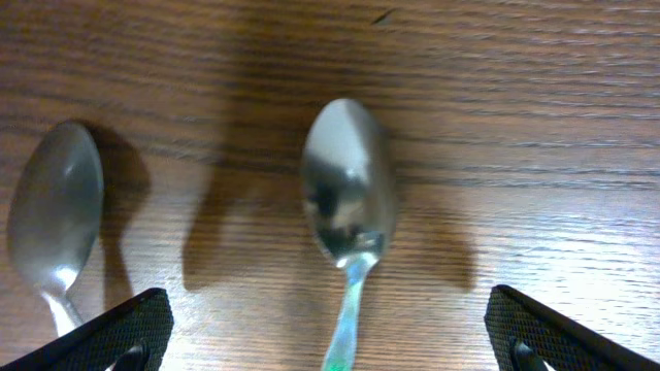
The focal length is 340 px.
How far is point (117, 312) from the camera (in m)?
0.075
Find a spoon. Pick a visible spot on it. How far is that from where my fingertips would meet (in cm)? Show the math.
Where the fingertips would meet: pixel (328, 304), depth ≈ 9.5 cm
Spoon: pixel (58, 197), depth ≈ 8.4 cm
Ahead = object depth - fingertip depth = 8.4 - 9.5 = -1.1 cm
Right of the fingertips ≈ -6.9 cm
Down from the fingertips ≈ -3.1 cm
Straight-line distance = sqrt(ahead^2 + right^2 + down^2) = sqrt((-1.1)^2 + (-6.9)^2 + (-3.1)^2) = 7.6 cm
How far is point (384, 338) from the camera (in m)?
0.109
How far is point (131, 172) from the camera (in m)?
0.093
